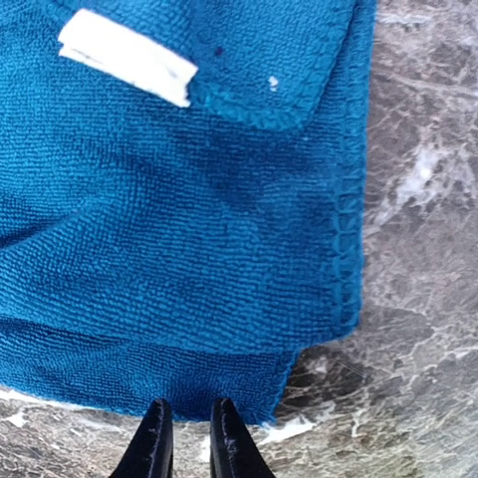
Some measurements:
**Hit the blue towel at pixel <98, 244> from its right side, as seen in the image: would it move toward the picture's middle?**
no

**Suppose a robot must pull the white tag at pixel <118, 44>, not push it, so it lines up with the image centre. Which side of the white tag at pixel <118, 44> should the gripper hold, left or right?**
right

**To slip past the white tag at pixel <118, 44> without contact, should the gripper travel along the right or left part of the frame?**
right

